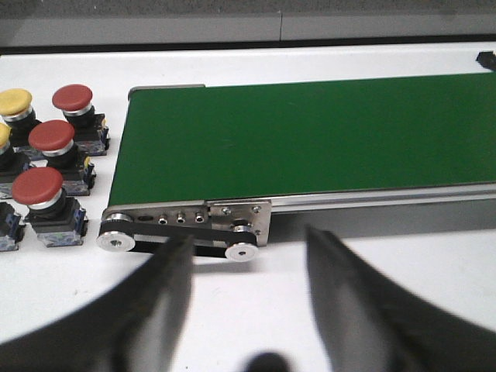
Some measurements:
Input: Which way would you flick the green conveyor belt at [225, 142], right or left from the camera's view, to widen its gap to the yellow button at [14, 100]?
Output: Right.
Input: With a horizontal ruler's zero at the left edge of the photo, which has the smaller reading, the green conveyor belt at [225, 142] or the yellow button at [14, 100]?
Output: The yellow button.
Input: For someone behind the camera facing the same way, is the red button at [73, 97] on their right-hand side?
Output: No.
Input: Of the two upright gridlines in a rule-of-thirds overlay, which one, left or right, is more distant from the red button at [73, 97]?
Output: Right.
